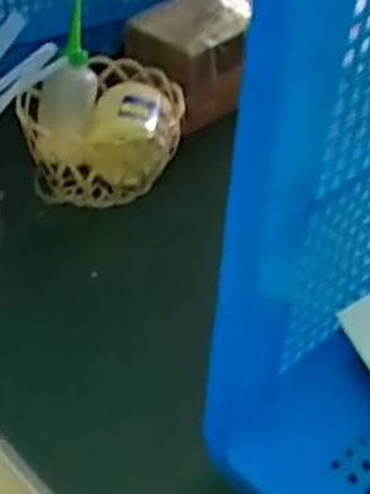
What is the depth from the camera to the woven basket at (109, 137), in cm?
87.0
